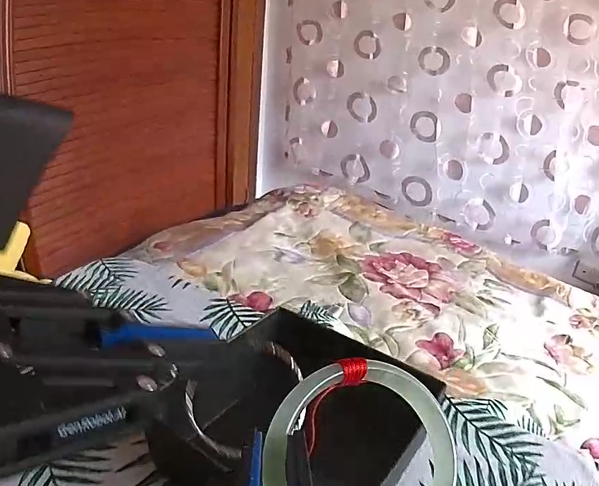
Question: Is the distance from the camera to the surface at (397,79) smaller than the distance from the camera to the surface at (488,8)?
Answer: Nope.

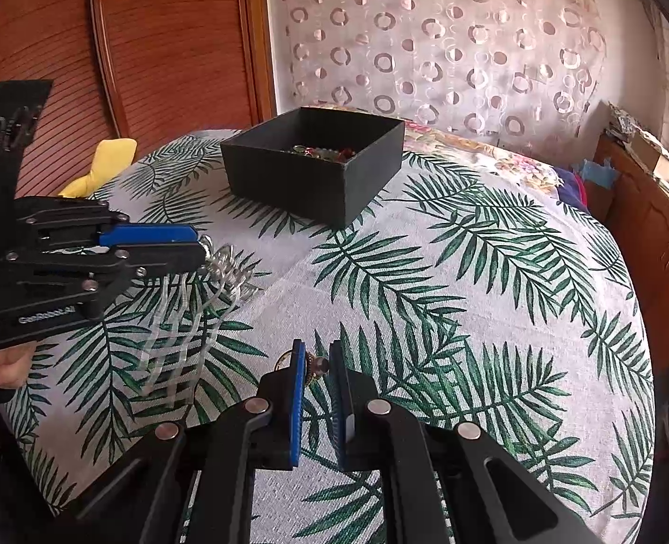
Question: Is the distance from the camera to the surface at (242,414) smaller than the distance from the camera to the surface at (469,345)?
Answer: Yep.

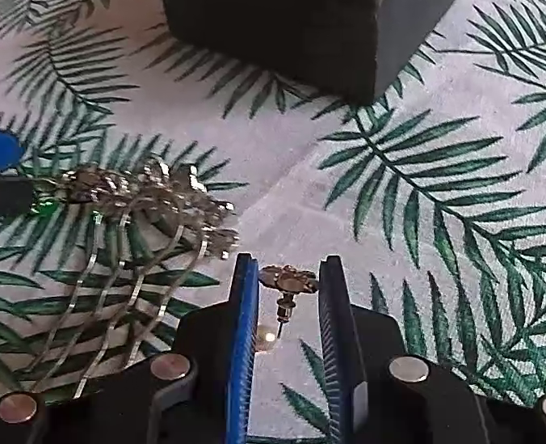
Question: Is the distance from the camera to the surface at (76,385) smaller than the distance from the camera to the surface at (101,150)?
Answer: Yep.

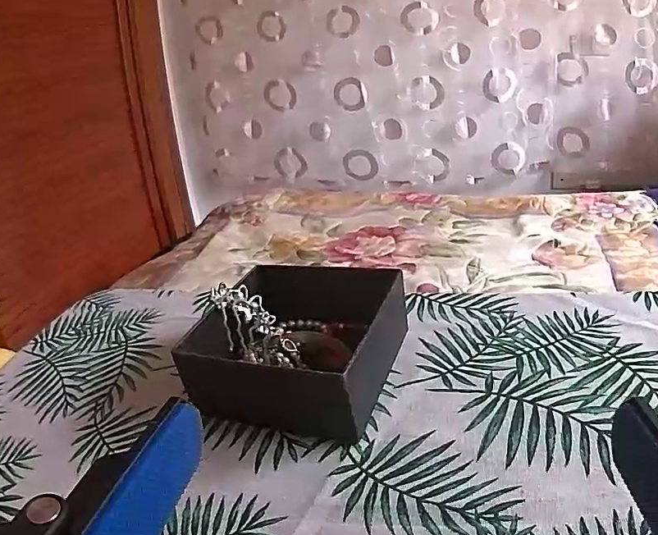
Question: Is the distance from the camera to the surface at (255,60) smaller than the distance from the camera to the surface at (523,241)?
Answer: Nope.

